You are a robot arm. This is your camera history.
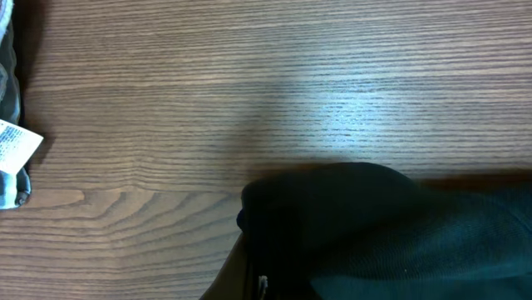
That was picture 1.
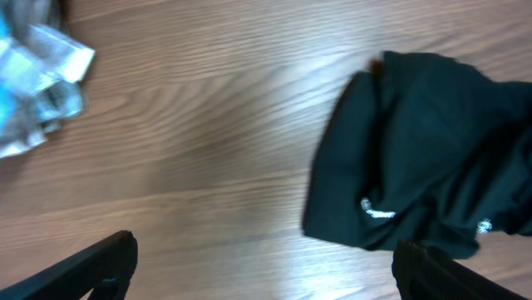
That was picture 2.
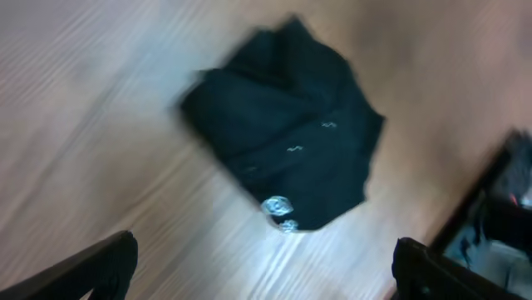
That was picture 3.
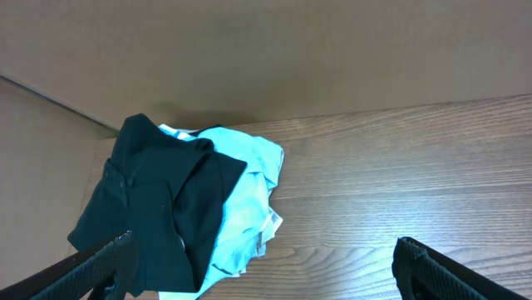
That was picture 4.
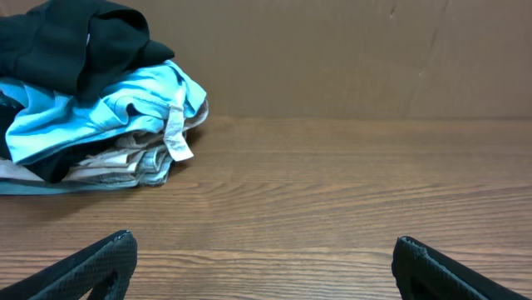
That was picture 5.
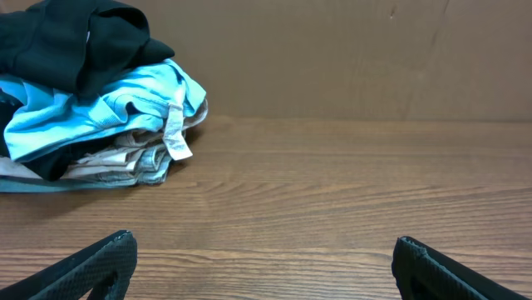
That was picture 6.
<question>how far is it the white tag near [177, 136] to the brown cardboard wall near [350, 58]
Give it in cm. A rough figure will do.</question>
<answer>39 centimeters</answer>
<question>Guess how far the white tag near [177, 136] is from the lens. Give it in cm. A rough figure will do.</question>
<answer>38 centimeters</answer>
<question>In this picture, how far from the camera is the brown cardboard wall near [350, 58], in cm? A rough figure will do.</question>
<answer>55 centimeters</answer>
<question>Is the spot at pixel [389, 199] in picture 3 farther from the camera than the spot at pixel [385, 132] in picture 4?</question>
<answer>no</answer>
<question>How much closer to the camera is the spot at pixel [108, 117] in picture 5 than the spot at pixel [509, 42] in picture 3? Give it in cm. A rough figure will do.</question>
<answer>11 centimeters</answer>
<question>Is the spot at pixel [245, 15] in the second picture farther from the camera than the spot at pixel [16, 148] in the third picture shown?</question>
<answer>yes</answer>
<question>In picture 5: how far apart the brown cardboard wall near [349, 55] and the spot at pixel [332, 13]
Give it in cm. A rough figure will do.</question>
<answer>9 centimeters</answer>
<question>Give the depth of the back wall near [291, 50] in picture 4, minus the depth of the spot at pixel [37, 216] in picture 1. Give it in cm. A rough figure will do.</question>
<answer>12 centimeters</answer>
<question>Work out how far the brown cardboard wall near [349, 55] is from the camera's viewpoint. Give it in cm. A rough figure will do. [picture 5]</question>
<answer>55 centimeters</answer>
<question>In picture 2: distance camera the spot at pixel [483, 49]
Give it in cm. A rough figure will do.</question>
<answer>29 centimeters</answer>
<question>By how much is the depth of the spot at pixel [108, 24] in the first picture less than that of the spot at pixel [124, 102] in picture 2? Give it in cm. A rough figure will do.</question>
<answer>9 centimeters</answer>
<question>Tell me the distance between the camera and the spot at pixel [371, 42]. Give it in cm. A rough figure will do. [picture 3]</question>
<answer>34 centimeters</answer>
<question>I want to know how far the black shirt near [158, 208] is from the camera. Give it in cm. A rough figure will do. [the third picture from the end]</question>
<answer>31 centimeters</answer>
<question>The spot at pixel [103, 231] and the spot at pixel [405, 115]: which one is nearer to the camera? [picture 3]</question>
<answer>the spot at pixel [103, 231]</answer>
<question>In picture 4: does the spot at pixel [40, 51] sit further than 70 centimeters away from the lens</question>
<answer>no</answer>
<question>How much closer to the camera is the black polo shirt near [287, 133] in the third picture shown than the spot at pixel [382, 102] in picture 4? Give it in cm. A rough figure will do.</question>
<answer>25 centimeters</answer>
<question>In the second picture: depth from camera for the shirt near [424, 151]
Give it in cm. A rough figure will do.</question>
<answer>28 centimeters</answer>
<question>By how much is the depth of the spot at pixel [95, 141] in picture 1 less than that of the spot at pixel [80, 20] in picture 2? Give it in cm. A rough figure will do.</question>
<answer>7 centimeters</answer>
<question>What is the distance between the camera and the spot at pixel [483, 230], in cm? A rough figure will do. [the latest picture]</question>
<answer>34 centimeters</answer>
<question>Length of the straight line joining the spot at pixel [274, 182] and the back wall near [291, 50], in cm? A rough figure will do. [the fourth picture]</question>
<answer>20 centimeters</answer>
